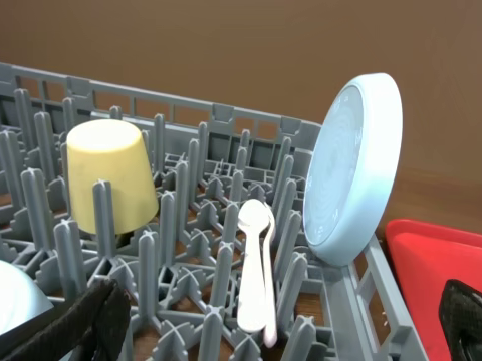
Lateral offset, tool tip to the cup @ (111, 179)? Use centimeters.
Left 14.0 centimeters
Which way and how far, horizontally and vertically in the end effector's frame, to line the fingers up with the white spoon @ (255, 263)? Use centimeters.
Left 2.6 centimeters, down 12.2 centimeters
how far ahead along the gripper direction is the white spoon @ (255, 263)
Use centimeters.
15.9 centimeters
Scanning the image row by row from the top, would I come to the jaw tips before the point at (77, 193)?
No
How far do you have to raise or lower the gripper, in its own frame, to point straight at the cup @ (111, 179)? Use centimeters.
Down 4.2 centimeters
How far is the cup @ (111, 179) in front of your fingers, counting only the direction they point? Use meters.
0.166 meters
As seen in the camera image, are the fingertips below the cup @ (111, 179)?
Yes
